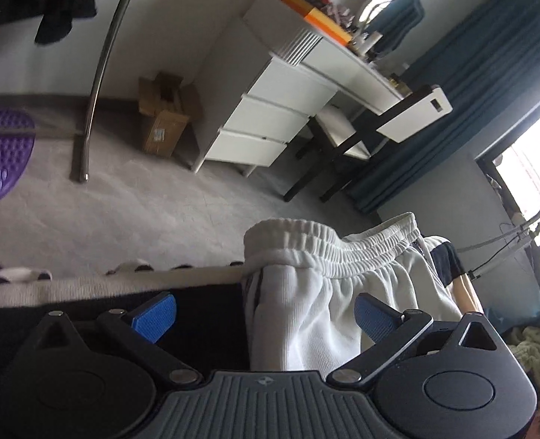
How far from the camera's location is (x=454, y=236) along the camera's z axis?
157.2 centimetres

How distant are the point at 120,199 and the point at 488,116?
6.994 ft

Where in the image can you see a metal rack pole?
(95, 80)

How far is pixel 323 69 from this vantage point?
0.98 metres

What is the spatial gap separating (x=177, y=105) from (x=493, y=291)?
2.09 m

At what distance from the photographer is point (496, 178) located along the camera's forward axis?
1.43 metres

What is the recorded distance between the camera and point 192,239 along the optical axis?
1.07 meters

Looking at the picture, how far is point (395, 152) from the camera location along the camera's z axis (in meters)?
1.77

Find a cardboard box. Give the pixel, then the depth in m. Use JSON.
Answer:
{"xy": [166, 117], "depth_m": 1.034}

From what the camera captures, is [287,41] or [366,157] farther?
[366,157]

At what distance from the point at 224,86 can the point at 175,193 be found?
49.8 centimetres

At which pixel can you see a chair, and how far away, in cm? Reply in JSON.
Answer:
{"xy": [357, 136], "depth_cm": 124.9}

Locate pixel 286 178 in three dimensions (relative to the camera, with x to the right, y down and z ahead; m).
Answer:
(0.100, -0.248, 1.690)

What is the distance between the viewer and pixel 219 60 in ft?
3.64

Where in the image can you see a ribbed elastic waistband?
(338,245)

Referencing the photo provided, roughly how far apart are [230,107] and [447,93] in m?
1.54

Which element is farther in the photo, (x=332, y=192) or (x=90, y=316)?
(x=332, y=192)

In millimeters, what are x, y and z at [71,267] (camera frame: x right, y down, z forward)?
(-636, 150, 720)

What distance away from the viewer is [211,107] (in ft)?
3.71

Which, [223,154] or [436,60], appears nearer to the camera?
[223,154]

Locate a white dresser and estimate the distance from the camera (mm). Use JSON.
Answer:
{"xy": [274, 117], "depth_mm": 1131}

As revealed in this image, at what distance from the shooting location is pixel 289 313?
0.611ft
